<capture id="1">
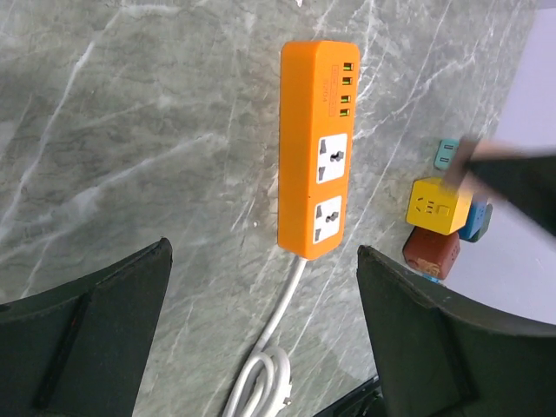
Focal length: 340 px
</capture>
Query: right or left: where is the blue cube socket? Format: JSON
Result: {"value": "right"}
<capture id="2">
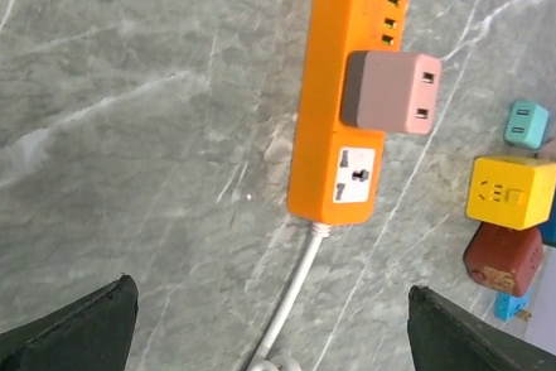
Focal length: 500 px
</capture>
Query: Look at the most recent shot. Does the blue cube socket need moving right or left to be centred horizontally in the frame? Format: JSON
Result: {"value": "left"}
